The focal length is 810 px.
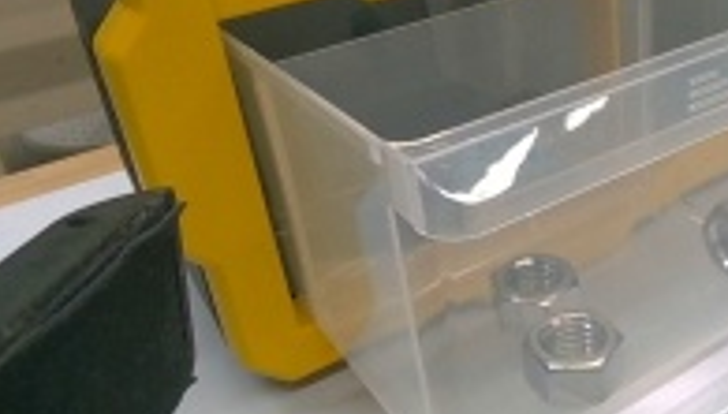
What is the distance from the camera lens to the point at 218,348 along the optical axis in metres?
0.266

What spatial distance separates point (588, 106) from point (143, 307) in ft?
0.259

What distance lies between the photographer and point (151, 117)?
0.187m

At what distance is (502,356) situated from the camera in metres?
0.164

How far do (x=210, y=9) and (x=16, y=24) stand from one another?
4.049 feet

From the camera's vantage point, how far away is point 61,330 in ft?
0.237

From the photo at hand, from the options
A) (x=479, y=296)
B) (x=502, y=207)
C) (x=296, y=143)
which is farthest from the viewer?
(x=296, y=143)

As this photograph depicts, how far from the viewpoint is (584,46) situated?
0.231m

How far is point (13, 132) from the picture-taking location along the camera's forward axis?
1352 mm

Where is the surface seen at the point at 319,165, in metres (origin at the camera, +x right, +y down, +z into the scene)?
(-0.009, -0.009, 0.170)

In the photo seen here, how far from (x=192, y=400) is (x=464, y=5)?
138 mm

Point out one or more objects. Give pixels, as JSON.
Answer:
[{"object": "pulled-out clear drawer", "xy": [591, 207]}]

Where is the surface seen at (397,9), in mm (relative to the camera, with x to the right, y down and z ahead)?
(9, -53, 216)

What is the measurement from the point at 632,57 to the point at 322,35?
0.308 feet

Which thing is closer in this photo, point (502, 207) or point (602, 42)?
point (502, 207)

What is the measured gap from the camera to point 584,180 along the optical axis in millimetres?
132

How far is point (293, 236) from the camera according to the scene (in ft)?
0.680

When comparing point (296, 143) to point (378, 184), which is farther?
point (296, 143)
